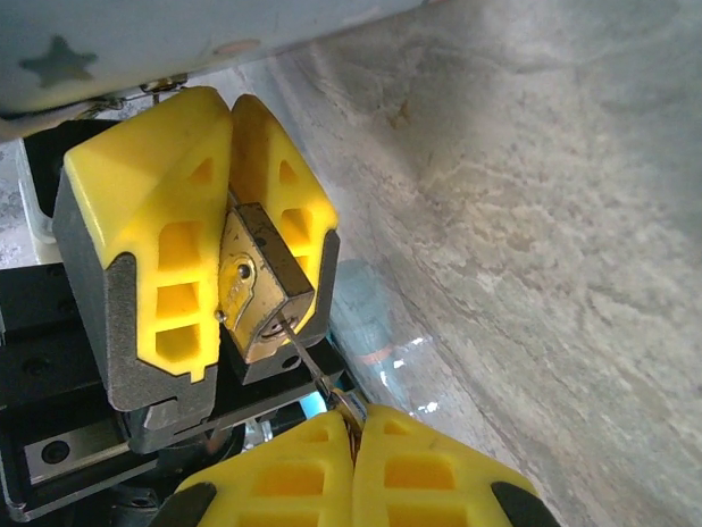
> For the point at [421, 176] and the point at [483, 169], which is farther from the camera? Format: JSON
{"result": "point at [421, 176]"}
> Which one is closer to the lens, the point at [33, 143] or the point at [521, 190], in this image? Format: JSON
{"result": "point at [521, 190]"}
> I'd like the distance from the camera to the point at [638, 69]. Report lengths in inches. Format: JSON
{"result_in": 1.7}
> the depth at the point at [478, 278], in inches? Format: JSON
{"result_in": 3.5}
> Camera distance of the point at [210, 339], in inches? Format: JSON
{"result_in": 4.2}
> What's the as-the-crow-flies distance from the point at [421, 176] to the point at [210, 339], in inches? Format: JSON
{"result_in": 2.5}
